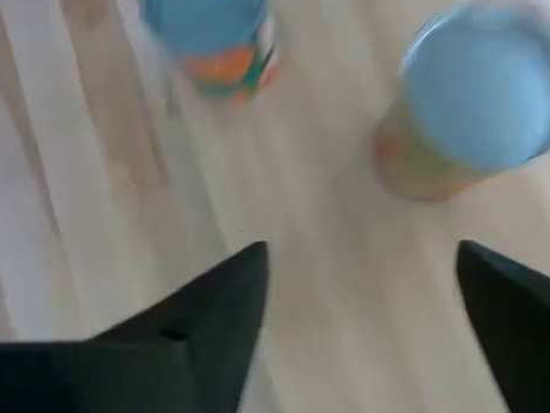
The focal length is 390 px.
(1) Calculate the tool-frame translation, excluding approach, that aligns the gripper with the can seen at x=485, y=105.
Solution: right: 1.8 in, up: 1.4 in
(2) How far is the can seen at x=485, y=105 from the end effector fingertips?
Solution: 3.1 in
